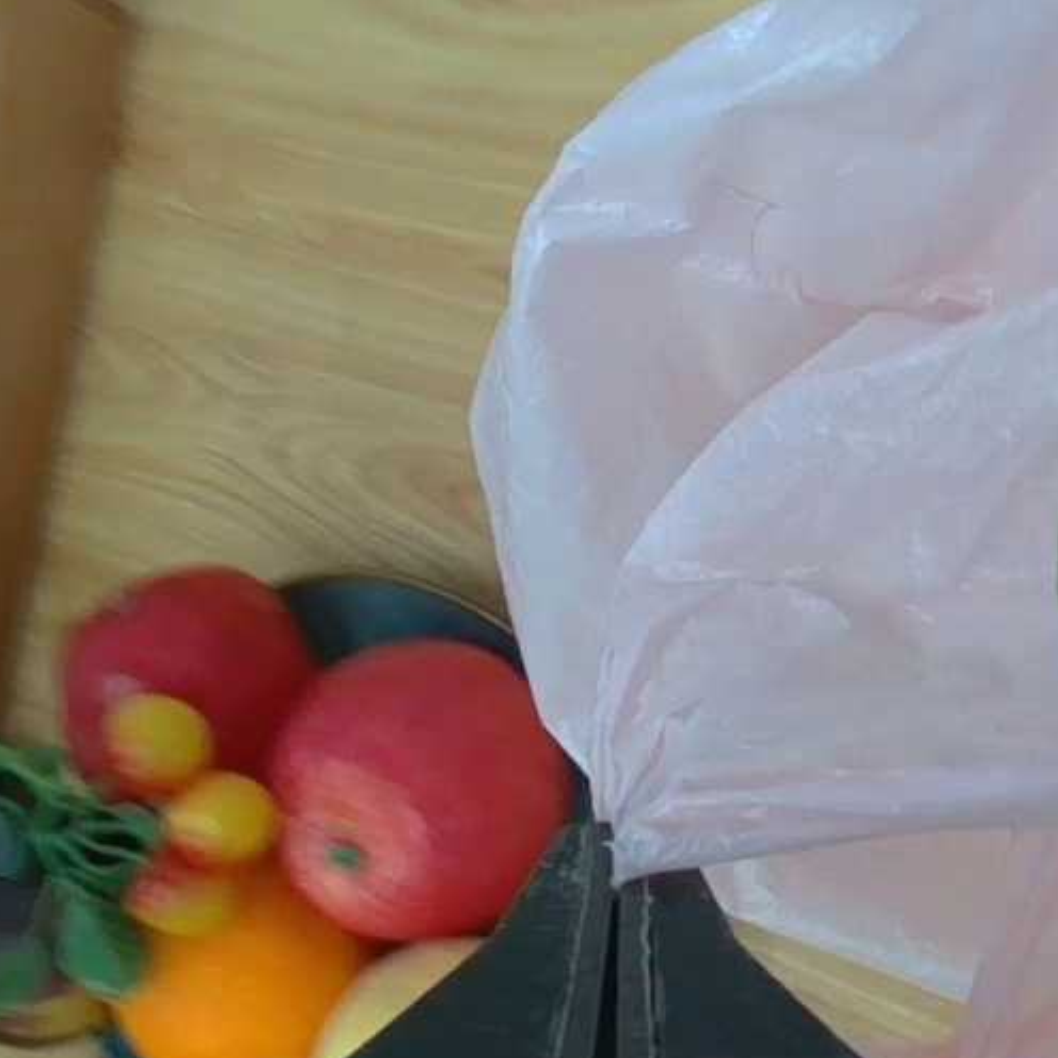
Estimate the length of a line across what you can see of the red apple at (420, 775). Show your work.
True size ≈ 7.5 cm
Edges: (408, 643), (435, 936)
Apparent size = √((435 − 408)² + (936 − 643)²) = 294 px
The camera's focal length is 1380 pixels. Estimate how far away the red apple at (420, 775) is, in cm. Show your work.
Depth = focal length × true size / apparent size = 1380 × 7.5 / 294 = 35.2 cm
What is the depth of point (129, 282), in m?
0.484
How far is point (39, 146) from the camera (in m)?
0.465
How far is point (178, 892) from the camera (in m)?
0.348
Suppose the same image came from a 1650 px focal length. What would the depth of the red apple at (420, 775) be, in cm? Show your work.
Depth = focal length × true size / apparent size = 1650 × 7.5 / 294 = 42.1 cm
